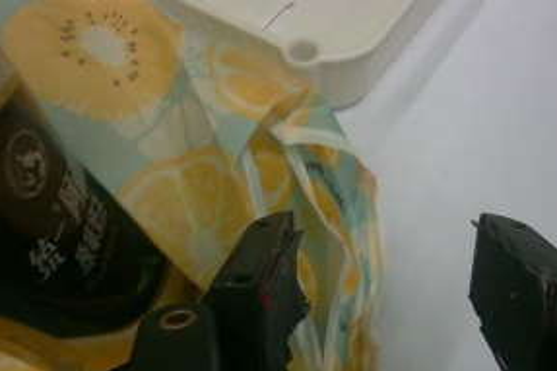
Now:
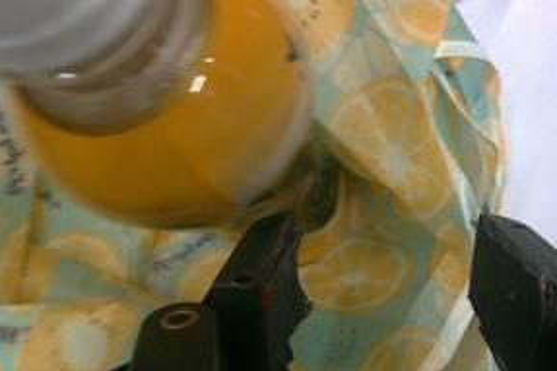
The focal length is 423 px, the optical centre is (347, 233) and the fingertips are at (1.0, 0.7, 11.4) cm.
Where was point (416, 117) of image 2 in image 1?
[230, 198]
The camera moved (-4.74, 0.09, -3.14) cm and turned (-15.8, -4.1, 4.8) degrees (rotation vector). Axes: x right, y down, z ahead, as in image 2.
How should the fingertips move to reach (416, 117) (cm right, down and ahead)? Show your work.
Match in image 1: (230, 198)
Lens distortion: small
Without the rotation = (230, 198) rotated by (15.8, 4.1, -4.8) degrees = (249, 86)
Disparity in x = 249 − 416 = -167 px
Pixels from centre = 249 − 347 = -98 px
Depth = (focal length × move right − pixels from centre × move ahead) ÷ disparity = (423 × (-4.74) − (-98) × (-3.14)) ÷ (-167) = (-2005.02 − 307.72) ÷ (-167) = -2312.74 ÷ (-167) = 13.8 cm
Right of the camera = (x − centre x) × depth ÷ focal length = (416 − 347) × 13.8 ÷ 423 = 2.3 cm
Down from the camera = (y − centre y) × depth ÷ focal length = (117 − 233) × 13.8 ÷ 423 = -3.8 cm
Offset = (right, down, depth) − fingertips = (2.3, -3.8, 13.8) − (1.0, 0.7, 11.4) = (1.3, -4.5, 2.4) cm
Between the fingers? no
